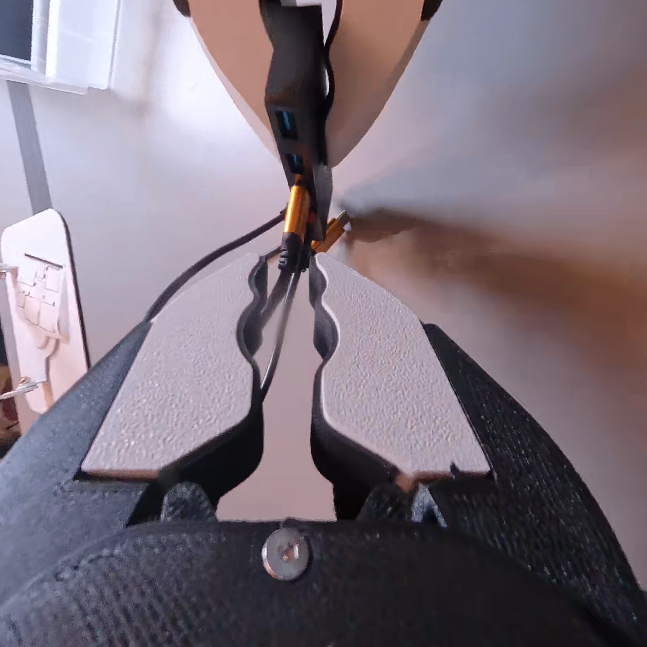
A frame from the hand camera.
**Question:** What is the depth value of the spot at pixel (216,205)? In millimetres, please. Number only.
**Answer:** 260

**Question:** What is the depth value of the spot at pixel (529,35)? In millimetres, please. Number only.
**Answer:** 157

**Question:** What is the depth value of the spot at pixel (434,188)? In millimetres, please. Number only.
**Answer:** 188

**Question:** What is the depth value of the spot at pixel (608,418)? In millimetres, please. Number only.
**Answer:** 176

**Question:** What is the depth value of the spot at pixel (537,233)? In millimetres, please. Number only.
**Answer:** 173

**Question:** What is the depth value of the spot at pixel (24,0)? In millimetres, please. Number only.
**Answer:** 310

